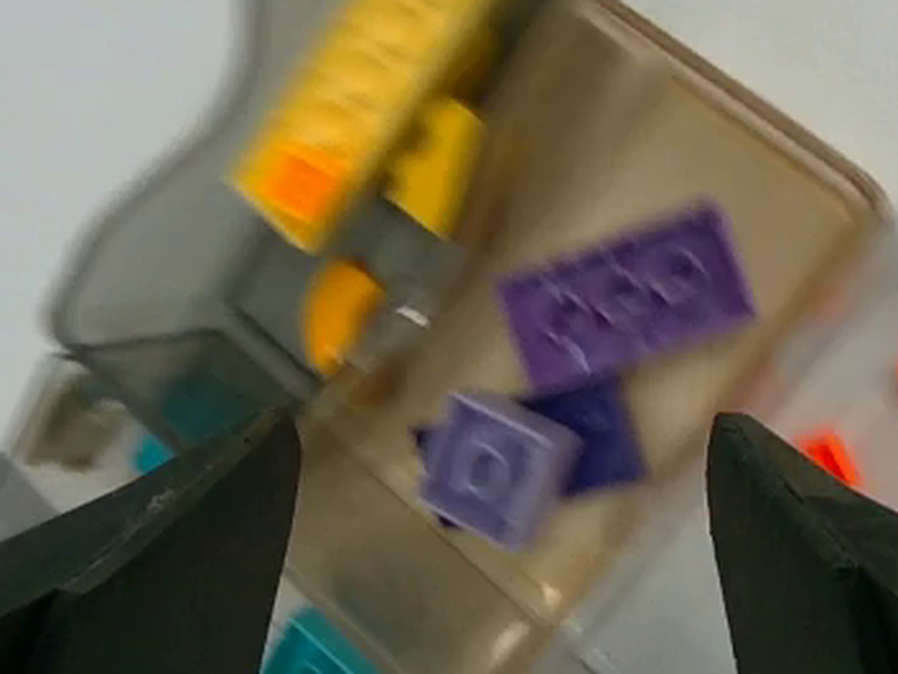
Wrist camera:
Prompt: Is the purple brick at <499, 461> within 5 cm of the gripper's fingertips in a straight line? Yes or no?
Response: no

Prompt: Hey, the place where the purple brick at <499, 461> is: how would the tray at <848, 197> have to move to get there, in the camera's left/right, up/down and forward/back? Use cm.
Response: 9 cm left / 7 cm down / 0 cm forward

